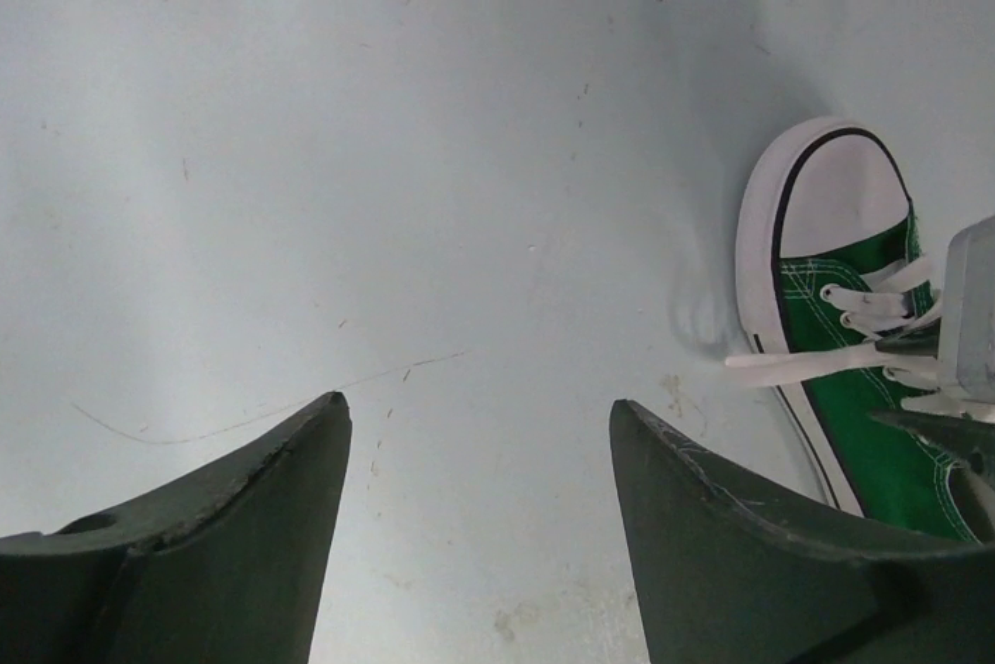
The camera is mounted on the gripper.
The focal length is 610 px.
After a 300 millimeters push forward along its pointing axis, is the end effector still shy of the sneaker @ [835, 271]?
No
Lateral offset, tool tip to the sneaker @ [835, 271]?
Right by 16.6 centimeters
